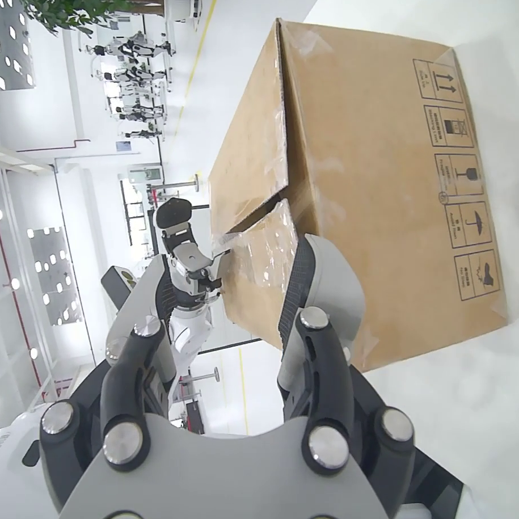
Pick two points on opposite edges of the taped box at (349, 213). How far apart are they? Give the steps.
True span: about 24.0 cm
Edges: (317, 26), (376, 367)
Span in the image = sqrt((376 - 317)^2 + (367 - 26)^2) = 346 px
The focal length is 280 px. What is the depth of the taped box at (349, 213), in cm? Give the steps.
Distance = focal length * true span / span in the image = 280 * 24.0 / 346 = 19.4 cm
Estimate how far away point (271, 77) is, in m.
0.192
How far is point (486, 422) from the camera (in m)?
0.236
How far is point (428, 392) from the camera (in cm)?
29.8
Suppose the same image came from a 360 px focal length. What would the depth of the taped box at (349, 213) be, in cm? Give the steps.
Distance = focal length * true span / span in the image = 360 * 24.0 / 346 = 25.0 cm
